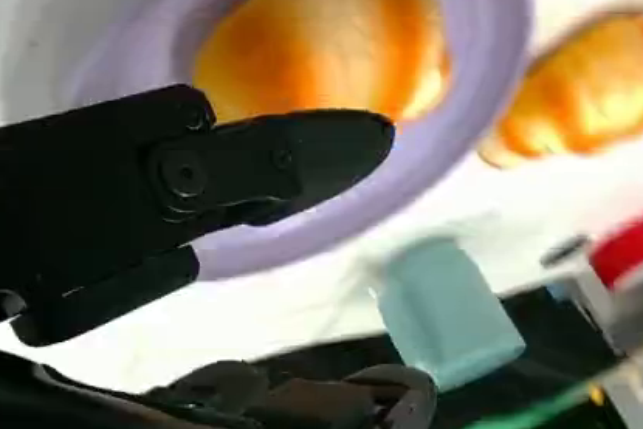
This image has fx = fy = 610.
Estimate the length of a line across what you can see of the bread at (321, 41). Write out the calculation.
Real size ~ 8.1 cm
Opposite edges: (205, 41), (445, 43)
Apparent size = sqrt((445 - 205)**2 + (43 - 41)**2) = 240 px
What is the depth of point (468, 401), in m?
0.99
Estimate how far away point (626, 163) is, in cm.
48.1
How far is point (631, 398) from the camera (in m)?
2.32
